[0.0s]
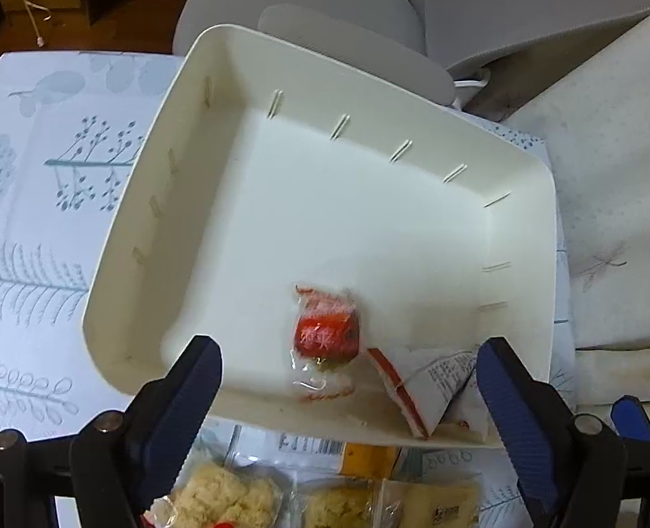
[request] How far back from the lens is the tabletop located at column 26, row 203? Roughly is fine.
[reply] 248 millimetres
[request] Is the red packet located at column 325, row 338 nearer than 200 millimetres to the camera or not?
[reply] no
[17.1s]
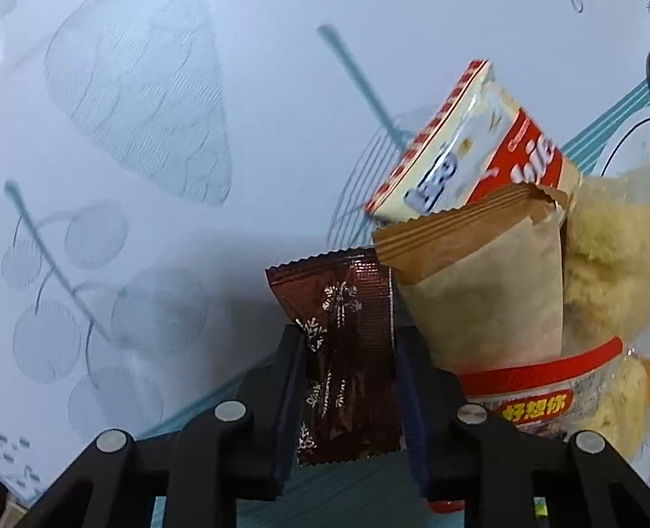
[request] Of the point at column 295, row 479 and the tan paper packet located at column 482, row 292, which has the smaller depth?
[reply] the tan paper packet located at column 482, row 292
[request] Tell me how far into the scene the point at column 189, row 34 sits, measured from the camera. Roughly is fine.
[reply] 104 millimetres
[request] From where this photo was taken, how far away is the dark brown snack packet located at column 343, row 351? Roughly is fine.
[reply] 115 millimetres
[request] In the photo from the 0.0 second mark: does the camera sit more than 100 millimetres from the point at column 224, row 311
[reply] yes
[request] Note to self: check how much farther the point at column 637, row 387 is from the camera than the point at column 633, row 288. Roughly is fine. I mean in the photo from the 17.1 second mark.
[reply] 29 millimetres
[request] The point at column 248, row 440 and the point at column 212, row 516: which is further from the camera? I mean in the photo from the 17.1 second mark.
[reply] the point at column 248, row 440
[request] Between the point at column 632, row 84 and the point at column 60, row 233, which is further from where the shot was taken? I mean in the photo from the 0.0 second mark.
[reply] the point at column 632, row 84
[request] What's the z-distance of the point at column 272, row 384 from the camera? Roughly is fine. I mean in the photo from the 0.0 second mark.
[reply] 282 millimetres
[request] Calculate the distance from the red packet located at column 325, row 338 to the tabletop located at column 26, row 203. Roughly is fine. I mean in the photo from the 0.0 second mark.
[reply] 258 millimetres
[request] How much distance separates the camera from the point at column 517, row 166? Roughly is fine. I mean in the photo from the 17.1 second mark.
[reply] 119 millimetres
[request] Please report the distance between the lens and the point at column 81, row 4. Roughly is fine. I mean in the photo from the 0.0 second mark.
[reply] 814 millimetres
